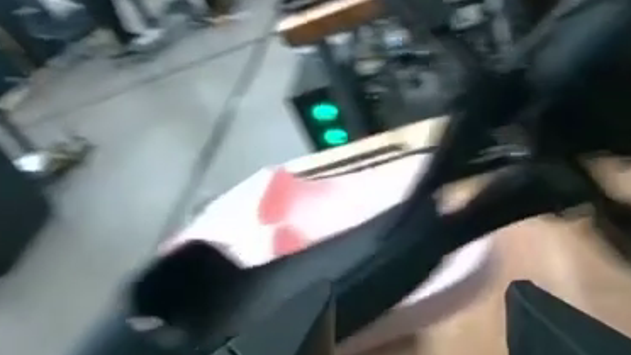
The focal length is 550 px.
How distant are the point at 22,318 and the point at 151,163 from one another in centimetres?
123.5

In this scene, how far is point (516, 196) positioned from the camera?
239 millimetres

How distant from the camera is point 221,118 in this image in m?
3.752

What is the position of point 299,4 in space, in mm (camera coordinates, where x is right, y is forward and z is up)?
(-47, 1872, 570)

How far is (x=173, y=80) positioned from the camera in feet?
16.047

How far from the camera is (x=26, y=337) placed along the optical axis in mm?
2518

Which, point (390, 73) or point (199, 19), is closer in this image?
point (390, 73)

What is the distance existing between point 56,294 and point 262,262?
8.871ft

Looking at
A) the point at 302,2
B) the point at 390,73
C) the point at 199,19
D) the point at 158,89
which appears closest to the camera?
the point at 302,2

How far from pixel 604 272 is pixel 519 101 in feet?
1.081

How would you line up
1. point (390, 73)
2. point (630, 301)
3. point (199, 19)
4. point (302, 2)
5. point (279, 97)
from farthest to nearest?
point (199, 19) → point (279, 97) → point (390, 73) → point (302, 2) → point (630, 301)

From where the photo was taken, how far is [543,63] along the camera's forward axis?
228mm

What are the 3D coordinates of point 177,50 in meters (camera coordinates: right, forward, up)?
(-1.327, 5.638, 1.234)

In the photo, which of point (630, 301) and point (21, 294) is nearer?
point (630, 301)

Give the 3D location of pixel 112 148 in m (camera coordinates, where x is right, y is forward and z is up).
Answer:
(-1.426, 4.115, 0.198)

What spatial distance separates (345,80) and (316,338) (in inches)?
72.73

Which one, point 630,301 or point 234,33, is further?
point 234,33

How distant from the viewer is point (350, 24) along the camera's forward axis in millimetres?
1656

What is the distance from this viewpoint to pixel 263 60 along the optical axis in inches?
173.64

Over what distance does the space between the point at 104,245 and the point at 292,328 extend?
3072 millimetres

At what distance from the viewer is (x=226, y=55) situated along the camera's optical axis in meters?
4.940

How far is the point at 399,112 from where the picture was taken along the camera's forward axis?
8.161 feet

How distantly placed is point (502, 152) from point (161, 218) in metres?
2.815
